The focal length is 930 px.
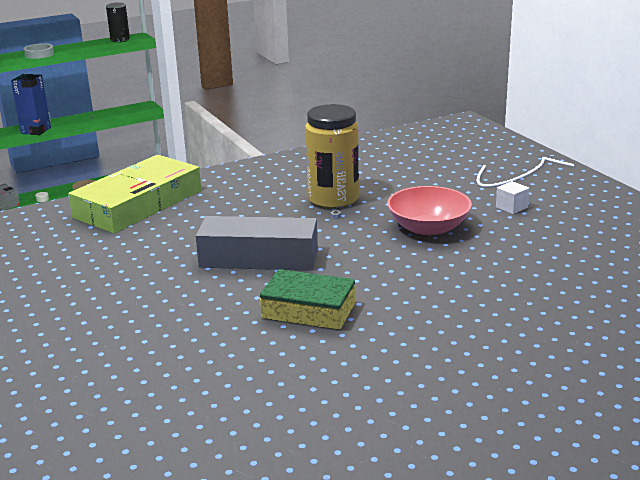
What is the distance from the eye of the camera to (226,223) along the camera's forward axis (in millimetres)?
1197

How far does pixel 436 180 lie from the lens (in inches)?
55.66

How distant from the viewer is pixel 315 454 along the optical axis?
2.824 feet

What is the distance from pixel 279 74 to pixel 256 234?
3.459 m

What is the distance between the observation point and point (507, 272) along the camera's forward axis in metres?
1.155

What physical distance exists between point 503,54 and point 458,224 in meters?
3.679

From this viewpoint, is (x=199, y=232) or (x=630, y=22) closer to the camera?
(x=199, y=232)

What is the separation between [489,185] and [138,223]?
51.4 centimetres

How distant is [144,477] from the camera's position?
84.0 cm

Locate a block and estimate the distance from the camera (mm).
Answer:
(257, 243), 1164 mm

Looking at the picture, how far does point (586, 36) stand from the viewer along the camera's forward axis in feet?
4.952

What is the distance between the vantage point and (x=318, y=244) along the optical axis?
4.058 ft

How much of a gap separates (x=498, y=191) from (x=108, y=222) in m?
0.542

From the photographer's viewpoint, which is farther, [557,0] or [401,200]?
[557,0]

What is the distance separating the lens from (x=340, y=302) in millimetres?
1038

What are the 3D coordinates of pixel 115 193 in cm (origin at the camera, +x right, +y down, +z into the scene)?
(-28.6, -6.5, 130.6)

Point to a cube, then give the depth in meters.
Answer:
(512, 197), 1.291 meters

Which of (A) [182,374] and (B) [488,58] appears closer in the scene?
(A) [182,374]

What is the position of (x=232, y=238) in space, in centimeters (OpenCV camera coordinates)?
(-10.9, -0.2, 116.5)
